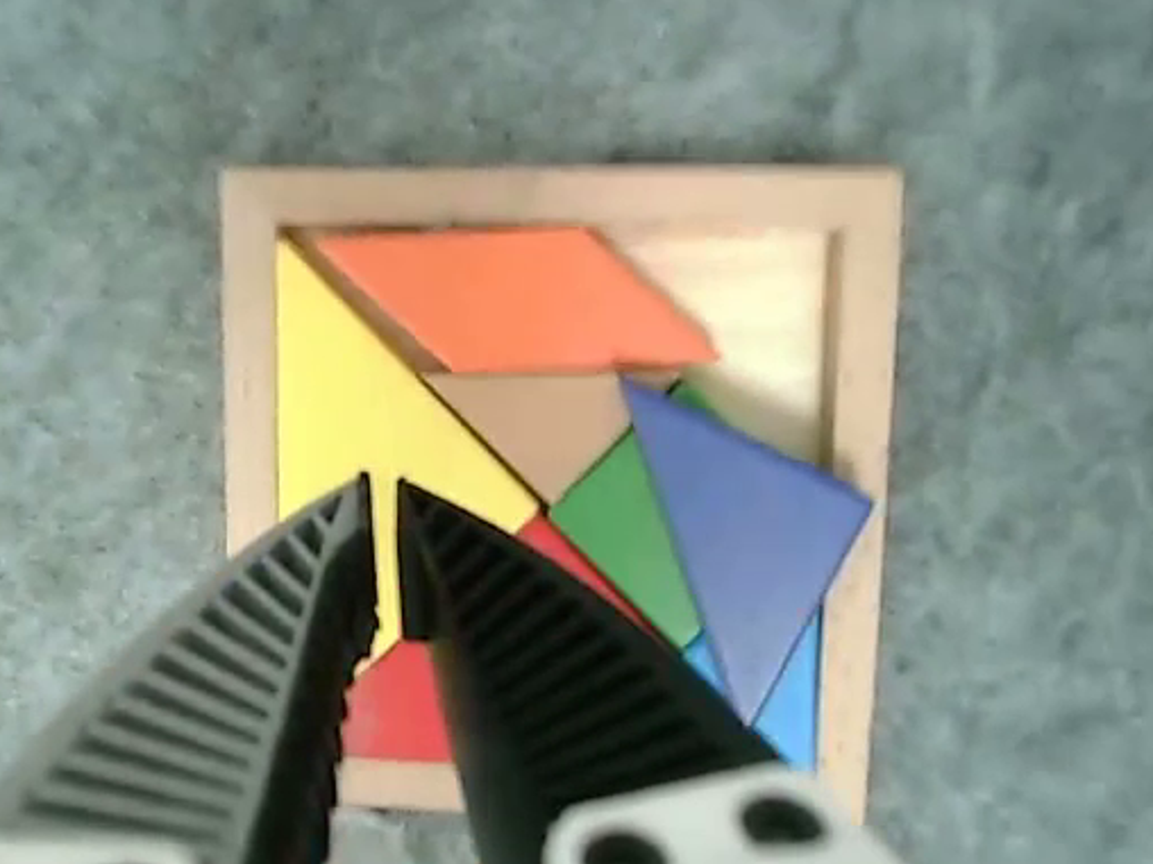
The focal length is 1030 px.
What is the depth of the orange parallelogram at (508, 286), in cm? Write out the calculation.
Physical size: about 2.6 cm
Edges: (508, 227), (508, 373)
Apparent size = 373 - 227 = 146 px
Depth = focal length * physical size / apparent size = 1030 * 2.6 / 146 = 18.3 cm
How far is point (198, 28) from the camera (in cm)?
19.1
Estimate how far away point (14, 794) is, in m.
0.080
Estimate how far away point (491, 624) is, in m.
0.104
